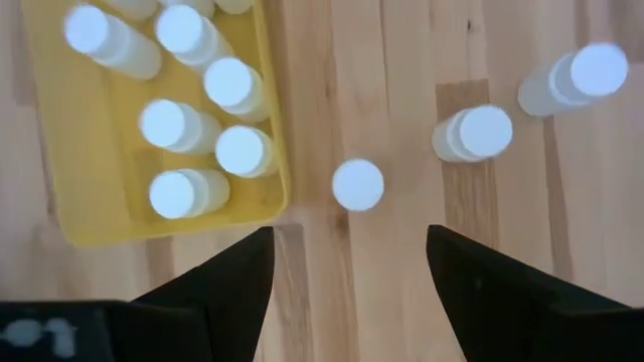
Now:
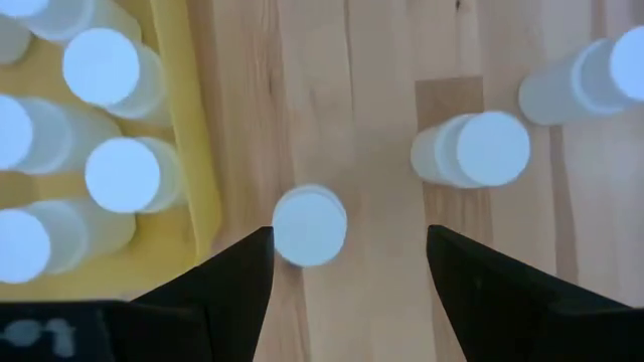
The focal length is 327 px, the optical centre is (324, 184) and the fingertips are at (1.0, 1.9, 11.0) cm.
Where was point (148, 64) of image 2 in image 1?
[255, 80]
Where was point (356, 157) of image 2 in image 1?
[391, 141]
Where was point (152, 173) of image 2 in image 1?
[257, 149]
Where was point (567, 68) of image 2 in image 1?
[547, 74]
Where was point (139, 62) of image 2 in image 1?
[251, 79]
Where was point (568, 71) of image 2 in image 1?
[547, 76]
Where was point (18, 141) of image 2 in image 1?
[175, 128]
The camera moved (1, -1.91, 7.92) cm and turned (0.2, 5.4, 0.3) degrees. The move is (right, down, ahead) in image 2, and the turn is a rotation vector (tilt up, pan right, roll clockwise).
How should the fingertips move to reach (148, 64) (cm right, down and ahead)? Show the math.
Same point in image 1: (255, 80)
Lens distortion: small
Without the rotation = (255, 80) rotated by (-0.2, -5.4, -0.3) degrees = (222, 79)
Parallax in x = 222 − 148 = 74 px
Pixels from centre = 222 − 324 = -102 px
Depth = (focal length × move right − pixels from centre × move ahead) / parallax = (327 × 1 − (-102) × 7.92) / 74 = (327 − (-807.84)) / 74 = 1134.84 / 74 = 15.3 cm
Right of the camera = (x − centre x) × depth / focal length = (148 − 324) × 15.3 / 327 = -8.2 cm
Down from the camera = (y − centre y) × depth / focal length = (64 − 184) × 15.3 / 327 = -5.6 cm
From the fingertips = (right, down, depth) − fingertips = (-8.2, -5.6, 15.3) − (1.0, 1.9, 11.0) = (-9.2, -7.5, 4.3) cm
Between the fingers? no
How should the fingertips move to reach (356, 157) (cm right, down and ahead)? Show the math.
Same point in image 1: (391, 141)
Lens distortion: small
Without the rotation = (391, 141) rotated by (-0.2, -5.4, -0.3) degrees = (359, 143)
Parallax in y = 143 − 157 = -14 px
Pixels from centre = 143 − 184 = -41 px
Depth = (focal length × move down − pixels from centre × move ahead) / parallax = (327 × (-1.91) − (-41) × 7.92) / (-14) = (-624.57 − (-324.72)) / (-14) = -299.85 / (-14) = 21.4 cm
Right of the camera = (x − centre x) × depth / focal length = (356 − 324) × 21.4 / 327 = 2.1 cm
Down from the camera = (y − centre y) × depth / focal length = (157 − 184) × 21.4 / 327 = -1.8 cm
From the fingertips = (right, down, depth) − fingertips = (2.1, -1.8, 21.4) − (1.0, 1.9, 11.0) = (1.1, -3.7, 10.4) cm
Between the fingers? no
